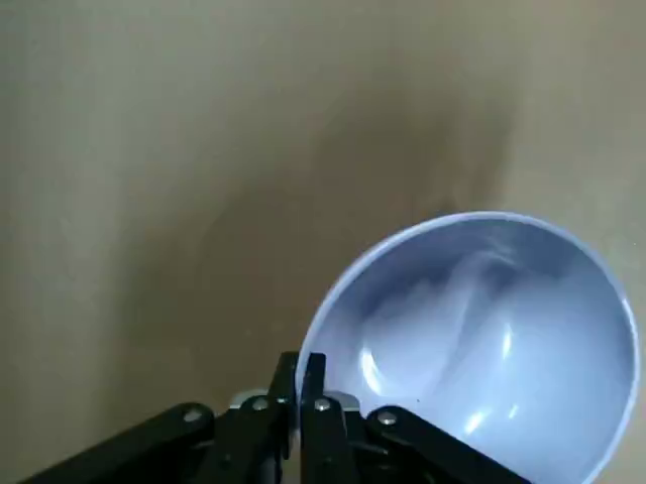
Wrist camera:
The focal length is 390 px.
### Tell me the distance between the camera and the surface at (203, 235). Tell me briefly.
Close to 17.9 cm.

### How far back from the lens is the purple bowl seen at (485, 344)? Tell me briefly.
Around 18.6 cm.

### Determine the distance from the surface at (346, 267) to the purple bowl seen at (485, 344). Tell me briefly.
Roughly 7.5 cm in a straight line.

